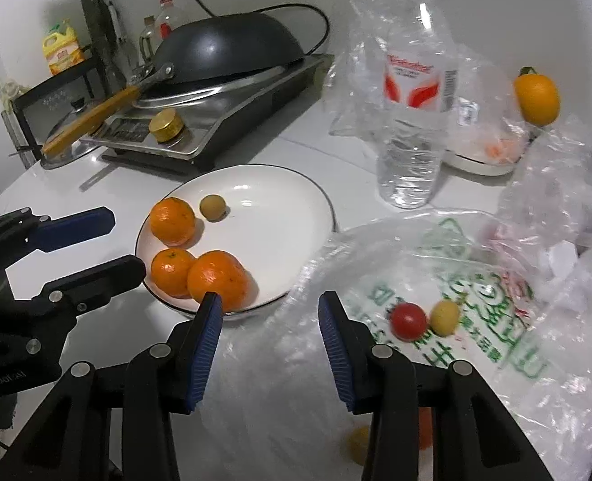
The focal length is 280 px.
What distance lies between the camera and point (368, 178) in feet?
1.03

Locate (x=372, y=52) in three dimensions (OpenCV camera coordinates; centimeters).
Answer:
(9.3, -20.9, 25.4)

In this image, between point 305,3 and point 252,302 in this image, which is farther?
point 305,3

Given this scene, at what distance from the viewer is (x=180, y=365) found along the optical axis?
0.237 ft

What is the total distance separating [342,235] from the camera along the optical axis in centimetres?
18.0

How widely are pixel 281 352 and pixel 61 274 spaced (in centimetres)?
26.9

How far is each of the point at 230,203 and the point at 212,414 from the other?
20.1cm

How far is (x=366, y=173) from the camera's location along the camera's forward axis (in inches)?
12.59

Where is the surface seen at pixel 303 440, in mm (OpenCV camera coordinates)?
(8, 123, 140)

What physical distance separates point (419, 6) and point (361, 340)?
24.1 centimetres

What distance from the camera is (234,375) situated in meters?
0.17

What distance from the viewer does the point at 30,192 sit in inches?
15.16

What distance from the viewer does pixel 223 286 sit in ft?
0.57

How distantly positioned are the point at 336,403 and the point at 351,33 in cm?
40.0

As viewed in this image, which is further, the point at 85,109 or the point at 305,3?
the point at 85,109

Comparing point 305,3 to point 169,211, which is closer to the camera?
point 169,211

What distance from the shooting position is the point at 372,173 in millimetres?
319

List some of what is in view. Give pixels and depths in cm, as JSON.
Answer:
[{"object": "red cherry tomato", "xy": [408, 320], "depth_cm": 17.2}, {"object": "printed plastic bag", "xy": [455, 291], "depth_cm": 20.4}, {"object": "small yellow fruit", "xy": [444, 316], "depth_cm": 17.3}]
